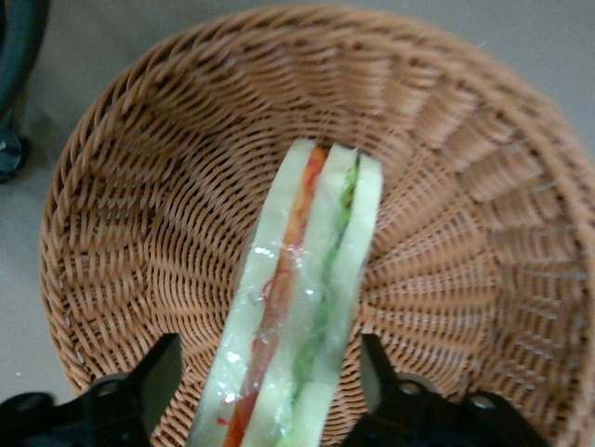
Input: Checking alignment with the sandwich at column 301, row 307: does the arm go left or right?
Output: Right.
